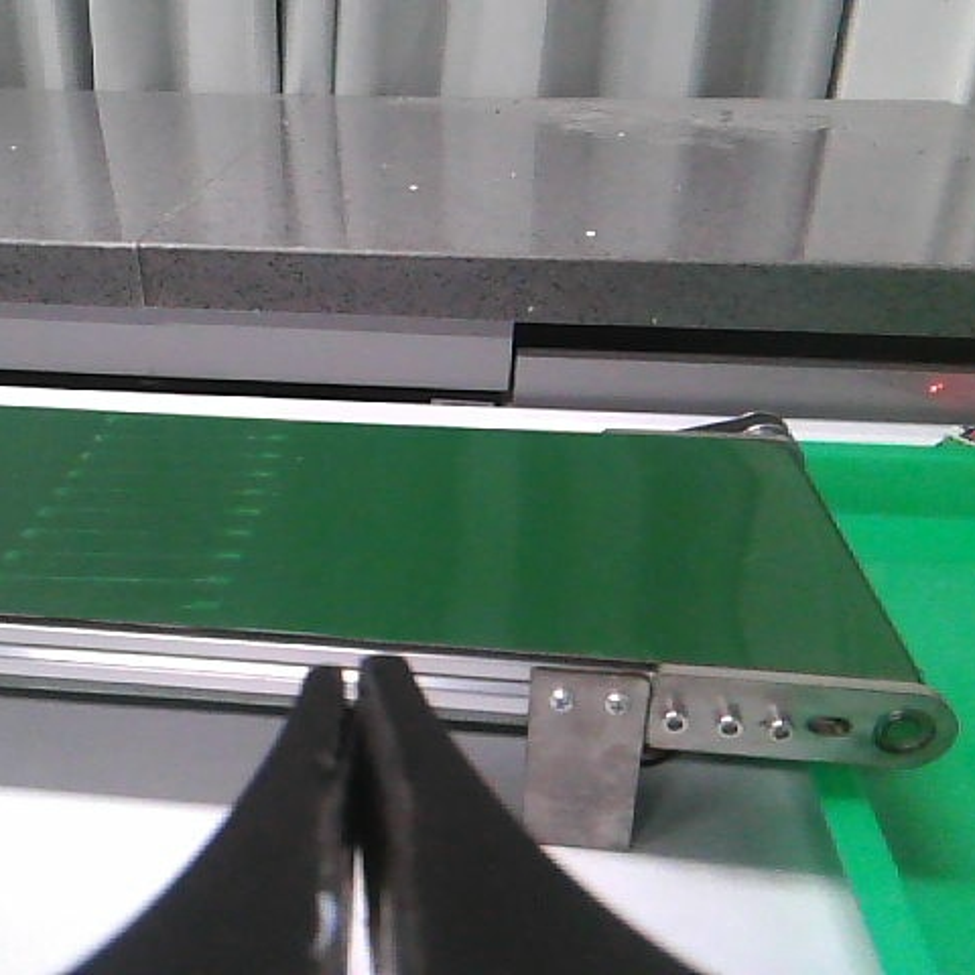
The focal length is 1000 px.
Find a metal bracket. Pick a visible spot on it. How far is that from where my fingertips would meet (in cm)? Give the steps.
Where the fingertips would meet: at (372, 738), depth ≈ 11.7 cm
Metal bracket: at (586, 711), depth ≈ 29.6 cm
Ahead = object depth − fingertip depth = 29.6 − 11.7 = 17.9 cm
Right of the fingertips ≈ 6.7 cm
Down from the fingertips ≈ 4.1 cm
Total distance = √(ahead² + right² + down²) = √(17.9² + 6.7² + 4.1²) = 19.5 cm
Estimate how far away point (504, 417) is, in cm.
60.4
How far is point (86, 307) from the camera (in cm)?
61.6
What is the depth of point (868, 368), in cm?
57.8
